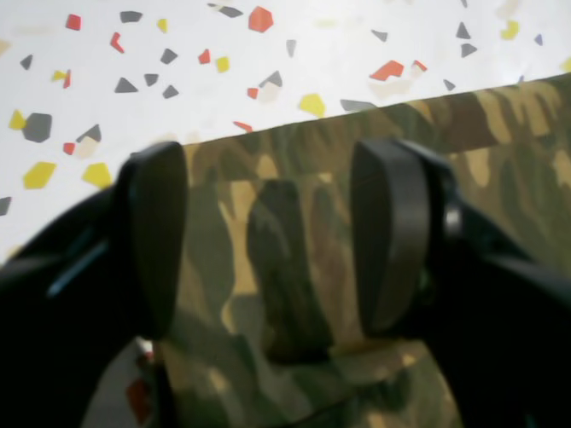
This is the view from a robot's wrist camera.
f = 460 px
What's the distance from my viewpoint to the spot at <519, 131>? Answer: 19.5 cm.
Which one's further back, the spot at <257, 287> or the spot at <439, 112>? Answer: The spot at <439, 112>.
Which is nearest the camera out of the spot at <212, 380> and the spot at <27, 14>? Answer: The spot at <212, 380>.
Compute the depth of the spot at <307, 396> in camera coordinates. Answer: 16.7 cm.
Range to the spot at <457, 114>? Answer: 19.8 cm.
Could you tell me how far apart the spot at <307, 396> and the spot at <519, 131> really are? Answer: 13.8 cm.
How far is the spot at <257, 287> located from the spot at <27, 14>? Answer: 17.3 cm.
